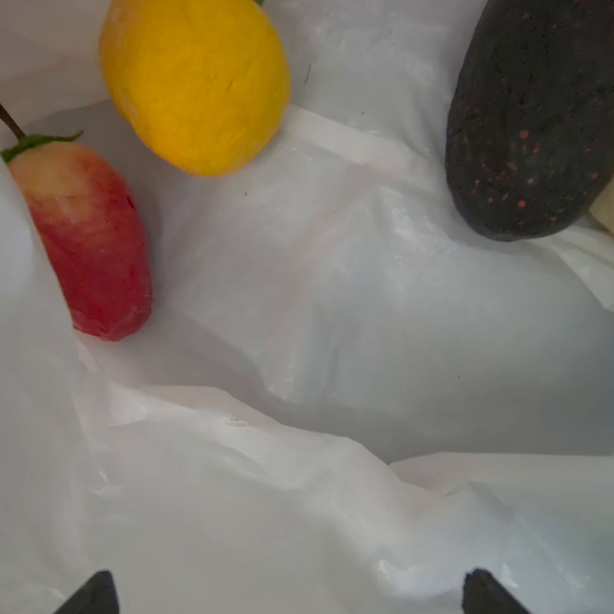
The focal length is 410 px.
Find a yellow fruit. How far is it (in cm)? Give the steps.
Location: (191, 57)
Edge pixels: (108, 87), (289, 87)
Size in the image = 289 - 108 = 181 px
True size ~ 6.0 cm
Depth = focal length * true size / size in the image = 410 * 6.0 / 181 = 13.6 cm
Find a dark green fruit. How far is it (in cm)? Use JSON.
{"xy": [543, 90], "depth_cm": 12.7}
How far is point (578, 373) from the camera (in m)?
0.18
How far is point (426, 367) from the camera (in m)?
0.18
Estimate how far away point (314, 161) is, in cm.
18.0
